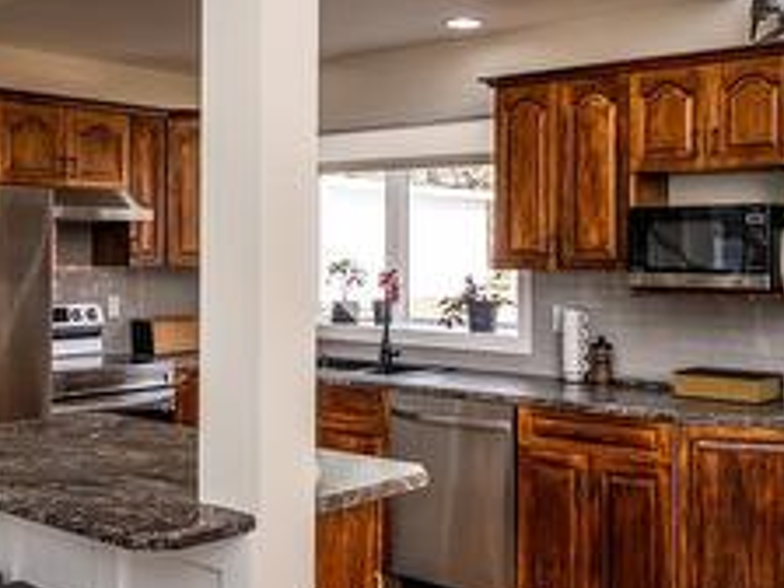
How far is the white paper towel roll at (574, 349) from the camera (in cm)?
471.7
